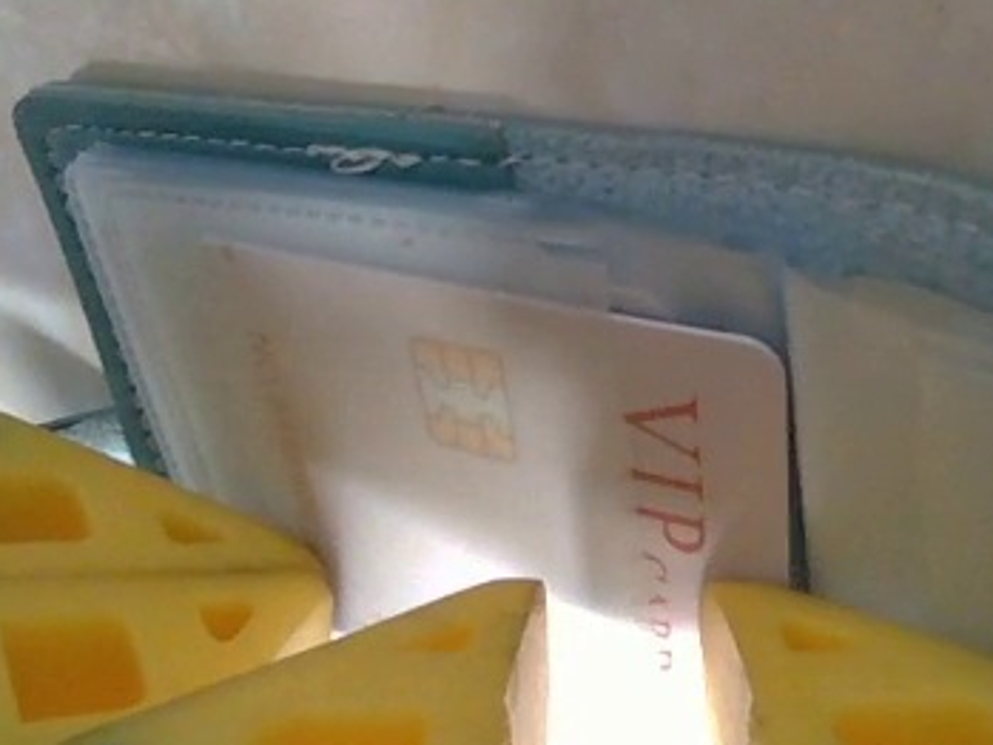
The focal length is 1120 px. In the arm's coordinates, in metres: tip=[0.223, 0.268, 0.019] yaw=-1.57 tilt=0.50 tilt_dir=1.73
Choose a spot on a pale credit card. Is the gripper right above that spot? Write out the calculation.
Pale credit card: at (476, 436)
Where the gripper would land: (647, 609)
Error right in the image ≈ -0.017 m
Error up in the image ≈ 0.012 m
Image right, in the arm's axes = (cos(yaw), sin(yaw)) = (cos(-1.57), sin(-1.57)) = (0.001, -1.000)
Image up, in the arm's axes = (-sin(yaw), cos(yaw)) = (1.000, 0.001)
Move = error right * image right + error up * image up = -0.017 * (0.001, -1.000) + 0.012 * (1.000, 0.001) = (0.012, 0.017) m
Goal = tip + move = (0.223, 0.268) + (0.012, 0.017) = (0.235, 0.285) m
Distance to move = sqrt(0.012^2 + 0.017^2) = 0.021 m
Lined up (within 0.02 m)? 0.021 >= 0.02, so no
